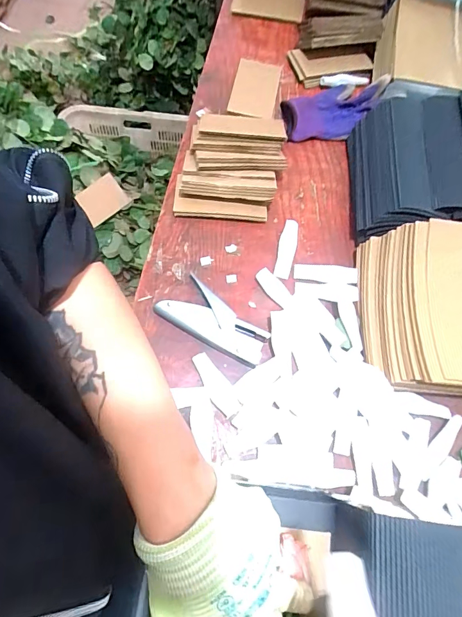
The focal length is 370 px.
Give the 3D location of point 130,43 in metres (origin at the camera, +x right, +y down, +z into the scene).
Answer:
(-0.361, -0.950, 1.344)

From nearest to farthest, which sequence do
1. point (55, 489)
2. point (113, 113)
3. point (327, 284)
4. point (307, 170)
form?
point (55, 489) → point (327, 284) → point (307, 170) → point (113, 113)

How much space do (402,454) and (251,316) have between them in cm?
25.7

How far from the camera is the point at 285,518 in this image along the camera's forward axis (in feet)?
1.154

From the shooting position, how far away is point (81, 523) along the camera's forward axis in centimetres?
23.0

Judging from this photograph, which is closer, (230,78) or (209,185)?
(209,185)

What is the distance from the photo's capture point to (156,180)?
0.933 meters

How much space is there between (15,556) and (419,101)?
729 millimetres

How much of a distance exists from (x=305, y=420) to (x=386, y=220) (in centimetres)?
29.3

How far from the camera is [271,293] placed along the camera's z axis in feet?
1.738

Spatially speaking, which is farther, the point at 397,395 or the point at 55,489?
the point at 397,395

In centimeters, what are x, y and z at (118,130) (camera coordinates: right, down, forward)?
(-40.0, -63.0, 132.9)

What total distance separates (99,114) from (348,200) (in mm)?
1039

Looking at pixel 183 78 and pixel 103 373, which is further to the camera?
pixel 183 78

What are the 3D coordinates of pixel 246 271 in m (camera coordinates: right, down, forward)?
(0.023, -0.054, 0.545)

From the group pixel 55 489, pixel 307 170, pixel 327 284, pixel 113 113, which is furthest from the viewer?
pixel 113 113

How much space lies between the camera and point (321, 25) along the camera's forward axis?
68.0 centimetres

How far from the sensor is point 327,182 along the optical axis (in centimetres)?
62.8

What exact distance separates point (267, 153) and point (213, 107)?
0.608 ft

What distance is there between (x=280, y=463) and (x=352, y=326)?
0.208 metres

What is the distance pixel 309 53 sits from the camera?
70.0cm

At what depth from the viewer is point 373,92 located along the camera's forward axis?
2.124ft

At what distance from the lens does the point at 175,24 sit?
4.137 ft
